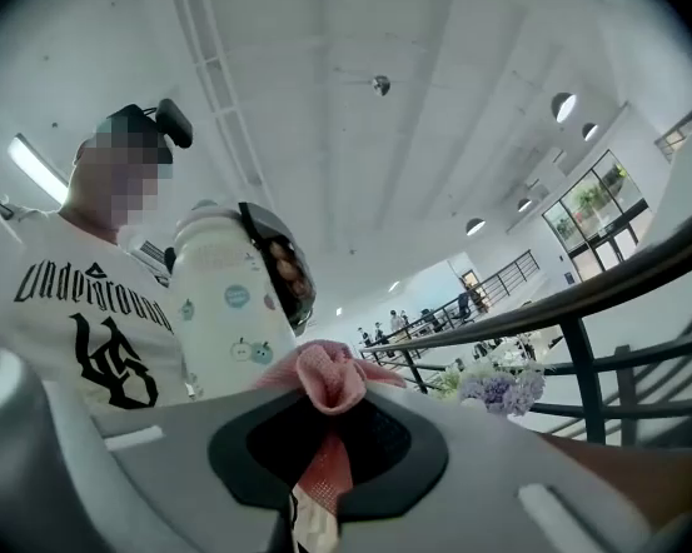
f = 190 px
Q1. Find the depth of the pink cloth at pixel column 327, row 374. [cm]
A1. 9.2 cm

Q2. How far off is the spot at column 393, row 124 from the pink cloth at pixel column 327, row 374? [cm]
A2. 333.2 cm

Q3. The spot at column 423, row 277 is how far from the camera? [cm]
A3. 576.1 cm

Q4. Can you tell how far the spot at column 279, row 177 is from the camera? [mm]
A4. 2399 mm

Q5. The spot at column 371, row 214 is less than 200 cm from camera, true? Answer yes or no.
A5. No

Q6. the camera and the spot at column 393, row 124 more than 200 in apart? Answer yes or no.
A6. No

